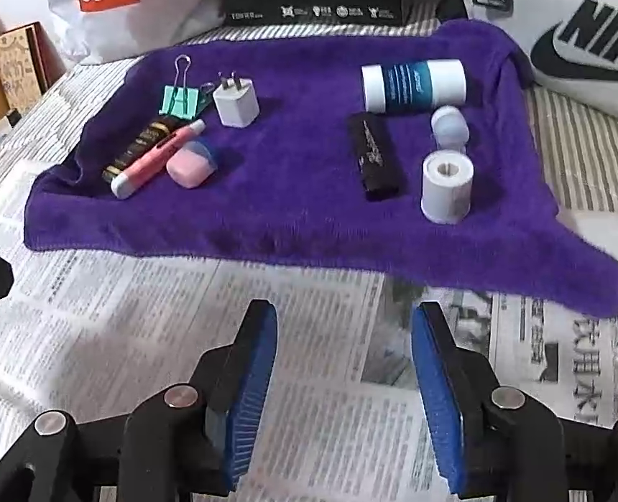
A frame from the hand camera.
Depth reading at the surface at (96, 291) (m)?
The surface at (96, 291) lies at roughly 0.267 metres from the camera.
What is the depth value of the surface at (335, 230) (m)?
The camera is separated from the surface at (335, 230) by 0.219 metres.
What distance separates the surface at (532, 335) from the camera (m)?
The camera sees the surface at (532, 335) at a depth of 0.201 metres.
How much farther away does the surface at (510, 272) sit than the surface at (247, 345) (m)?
The extra depth of the surface at (510, 272) over the surface at (247, 345) is 0.105 metres.
